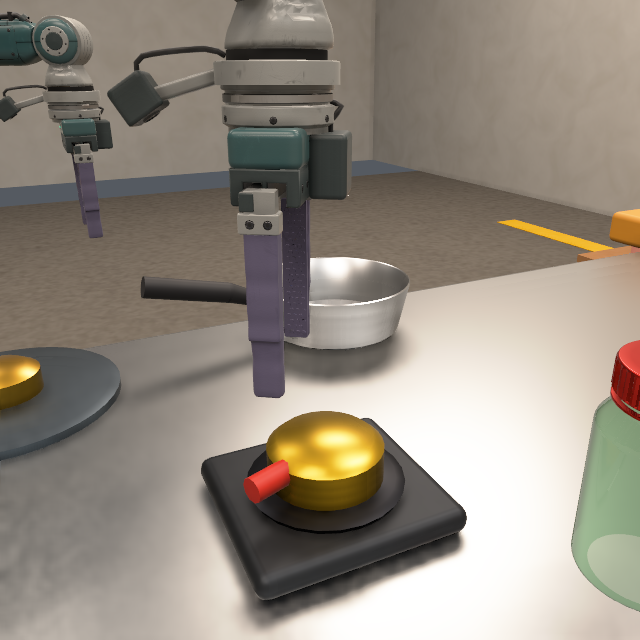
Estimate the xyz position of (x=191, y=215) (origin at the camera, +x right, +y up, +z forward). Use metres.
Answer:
(-1.095, 0.891, 5.206)

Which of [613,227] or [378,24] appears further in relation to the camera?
[378,24]

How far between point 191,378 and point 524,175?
5.777 meters

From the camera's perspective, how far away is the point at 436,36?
6.642 metres

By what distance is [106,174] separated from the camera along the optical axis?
700.1 centimetres

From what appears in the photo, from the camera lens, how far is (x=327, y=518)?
14.21 inches

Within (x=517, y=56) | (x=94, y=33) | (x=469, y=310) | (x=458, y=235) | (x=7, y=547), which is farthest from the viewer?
(x=94, y=33)

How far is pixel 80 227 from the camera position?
484.6 cm

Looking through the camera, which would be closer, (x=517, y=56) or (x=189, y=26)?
(x=517, y=56)

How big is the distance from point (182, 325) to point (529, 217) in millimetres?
3244

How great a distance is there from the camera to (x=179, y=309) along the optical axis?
10.274 ft

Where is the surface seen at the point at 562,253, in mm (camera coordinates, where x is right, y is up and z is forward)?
(1586, 435, 3994)

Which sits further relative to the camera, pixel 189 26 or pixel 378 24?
pixel 378 24

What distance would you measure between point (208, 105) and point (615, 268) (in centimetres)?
700.7

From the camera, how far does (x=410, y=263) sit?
150.75 inches

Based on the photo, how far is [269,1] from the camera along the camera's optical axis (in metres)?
0.303

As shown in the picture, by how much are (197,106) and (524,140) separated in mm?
3741

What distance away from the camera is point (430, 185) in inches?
252.77

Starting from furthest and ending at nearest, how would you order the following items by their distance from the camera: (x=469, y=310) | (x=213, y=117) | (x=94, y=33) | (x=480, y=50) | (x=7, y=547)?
1. (x=213, y=117)
2. (x=94, y=33)
3. (x=480, y=50)
4. (x=469, y=310)
5. (x=7, y=547)

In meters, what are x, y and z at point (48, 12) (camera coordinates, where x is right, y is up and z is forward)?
(-2.777, 3.146, 6.249)

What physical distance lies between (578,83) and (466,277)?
2.608 metres

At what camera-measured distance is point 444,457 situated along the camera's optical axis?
0.457 metres

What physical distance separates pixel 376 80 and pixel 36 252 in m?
5.299
